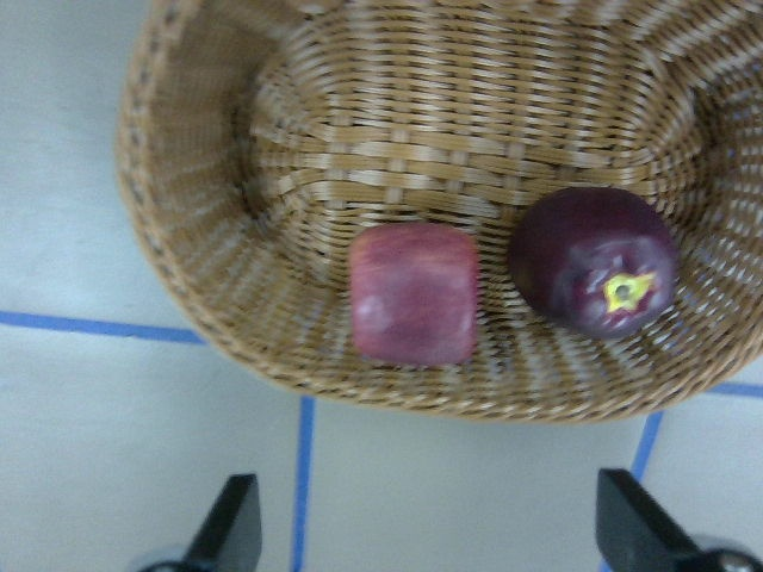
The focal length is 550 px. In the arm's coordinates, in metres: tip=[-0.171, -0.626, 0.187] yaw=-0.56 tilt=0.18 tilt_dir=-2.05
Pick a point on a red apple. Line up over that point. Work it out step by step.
Red apple: at (411, 268)
Spot straight below the gripper: (404, 337)
Error right in the image ≈ 0.004 m
Error up in the image ≈ 0.033 m
Image right, in the arm's axes = (cos(yaw), sin(yaw)) = (cos(-0.56), sin(-0.56)) = (0.847, -0.531)
Image up, in the arm's axes = (-sin(yaw), cos(yaw)) = (0.531, 0.847)
Move = error right × image right + error up × image up = 0.004 × (0.847, -0.531) + 0.033 × (0.531, 0.847) = (0.021, 0.026) m
Target = tip + move = (-0.171, -0.626) + (0.021, 0.026) = (-0.150, -0.600) m
Length of the move = √(0.021² + 0.026²) = 0.033 m
Lined up already (within 0.02 m)? 0.033 ≥ 0.02, so no
